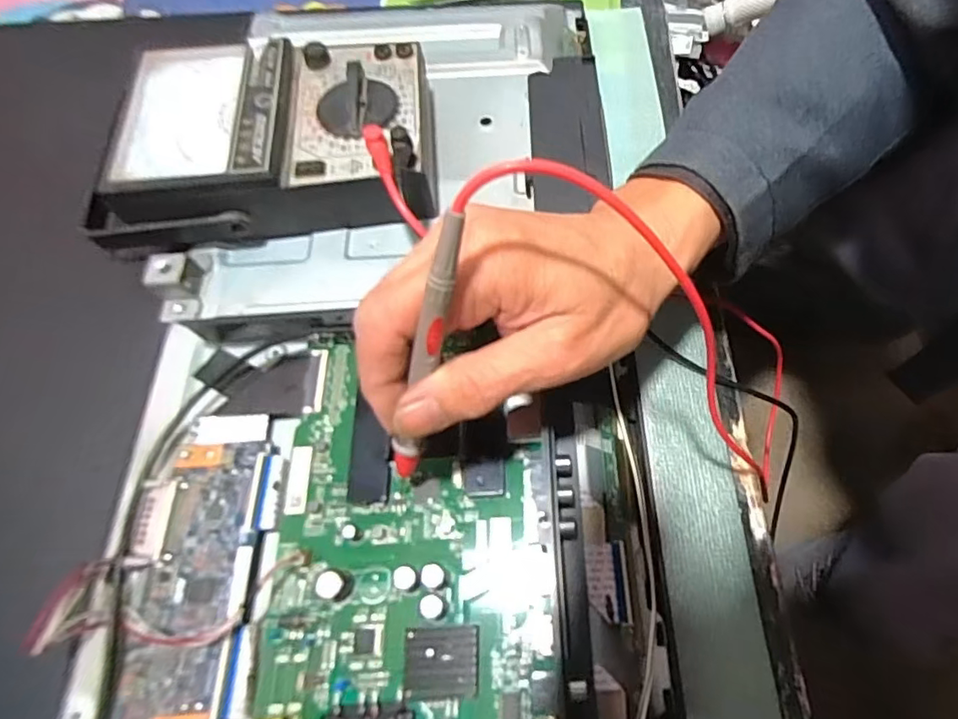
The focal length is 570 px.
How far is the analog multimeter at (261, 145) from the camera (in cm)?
33.5
